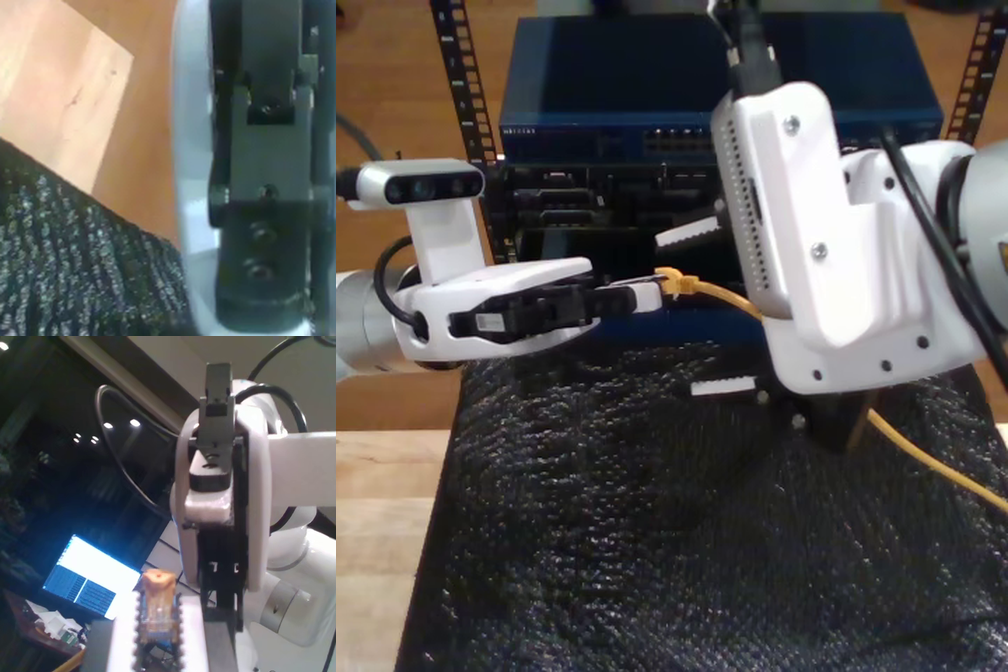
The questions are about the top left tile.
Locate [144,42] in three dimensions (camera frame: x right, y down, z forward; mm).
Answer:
(-49, -266, 2065)

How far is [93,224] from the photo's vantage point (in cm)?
62.3

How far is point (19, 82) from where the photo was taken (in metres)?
0.736

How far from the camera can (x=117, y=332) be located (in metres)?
0.618

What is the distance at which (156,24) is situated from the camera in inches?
82.67

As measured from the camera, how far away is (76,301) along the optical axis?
1.970 feet

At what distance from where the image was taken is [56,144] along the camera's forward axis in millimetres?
745

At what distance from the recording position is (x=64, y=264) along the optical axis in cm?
60.0

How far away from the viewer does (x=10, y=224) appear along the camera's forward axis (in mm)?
579

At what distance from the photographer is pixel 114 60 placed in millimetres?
805

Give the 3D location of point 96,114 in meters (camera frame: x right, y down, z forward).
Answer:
(-0.057, -0.043, 0.780)
